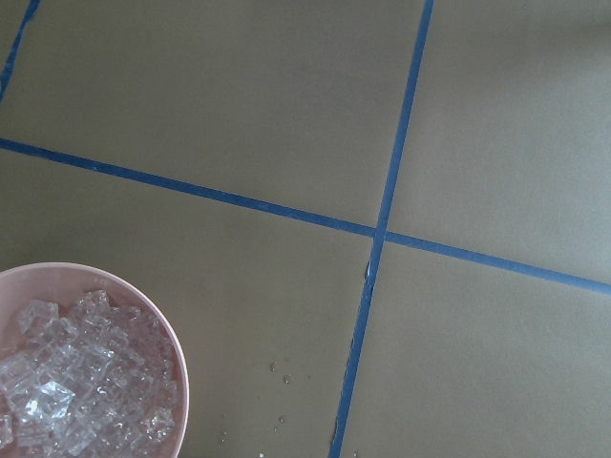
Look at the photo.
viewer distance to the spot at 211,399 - 41.2 cm
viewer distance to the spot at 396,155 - 46.4 cm
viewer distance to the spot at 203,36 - 46.5 cm
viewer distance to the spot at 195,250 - 43.1 cm
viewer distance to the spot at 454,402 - 43.0 cm
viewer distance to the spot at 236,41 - 46.8 cm
